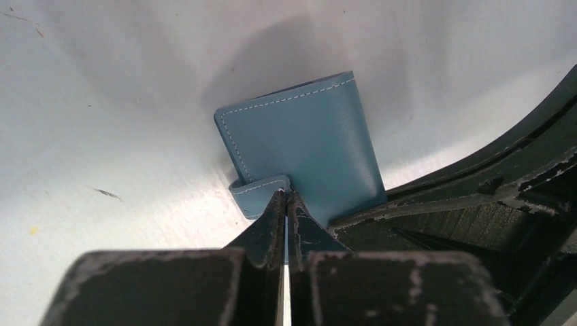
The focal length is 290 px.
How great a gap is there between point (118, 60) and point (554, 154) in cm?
17.6

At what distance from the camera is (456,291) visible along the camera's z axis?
0.101 feet

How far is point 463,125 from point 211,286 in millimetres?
216

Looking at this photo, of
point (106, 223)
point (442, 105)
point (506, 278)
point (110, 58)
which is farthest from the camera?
point (442, 105)

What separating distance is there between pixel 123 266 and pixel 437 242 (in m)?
0.127

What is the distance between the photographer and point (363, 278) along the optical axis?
3.2 cm

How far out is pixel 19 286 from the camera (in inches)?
6.50

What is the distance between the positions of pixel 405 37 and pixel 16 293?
0.880ft

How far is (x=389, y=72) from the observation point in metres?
0.175

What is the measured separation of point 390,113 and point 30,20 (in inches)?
7.43

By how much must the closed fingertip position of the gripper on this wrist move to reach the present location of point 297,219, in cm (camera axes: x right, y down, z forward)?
(0.4, 0.2, -4.5)

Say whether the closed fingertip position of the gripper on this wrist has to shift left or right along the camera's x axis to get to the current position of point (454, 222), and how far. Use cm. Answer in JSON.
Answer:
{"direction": "right", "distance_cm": 6.9}

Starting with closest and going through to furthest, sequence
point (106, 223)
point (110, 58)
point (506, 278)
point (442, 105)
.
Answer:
point (506, 278) < point (110, 58) < point (106, 223) < point (442, 105)

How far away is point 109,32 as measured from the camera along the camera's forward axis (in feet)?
0.442

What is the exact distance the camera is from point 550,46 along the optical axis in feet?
0.641

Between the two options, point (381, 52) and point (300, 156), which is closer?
point (300, 156)

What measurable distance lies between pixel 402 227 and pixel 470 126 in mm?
116

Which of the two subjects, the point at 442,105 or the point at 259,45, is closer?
the point at 259,45

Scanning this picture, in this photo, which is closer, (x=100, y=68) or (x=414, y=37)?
(x=100, y=68)

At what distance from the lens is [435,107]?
191 millimetres

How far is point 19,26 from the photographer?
0.415 ft

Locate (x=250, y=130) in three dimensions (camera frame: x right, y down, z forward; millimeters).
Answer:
(-19, -17, 143)

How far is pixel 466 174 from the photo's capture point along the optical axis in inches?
4.68

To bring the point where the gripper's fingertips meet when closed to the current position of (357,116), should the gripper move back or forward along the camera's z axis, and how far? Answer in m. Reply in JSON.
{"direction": "back", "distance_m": 0.020}

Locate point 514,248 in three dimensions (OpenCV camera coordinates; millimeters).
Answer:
(87, 33, 112)

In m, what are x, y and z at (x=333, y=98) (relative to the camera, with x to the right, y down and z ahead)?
(0.019, -0.028, 0.126)

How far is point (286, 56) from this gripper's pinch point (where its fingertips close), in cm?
7.7
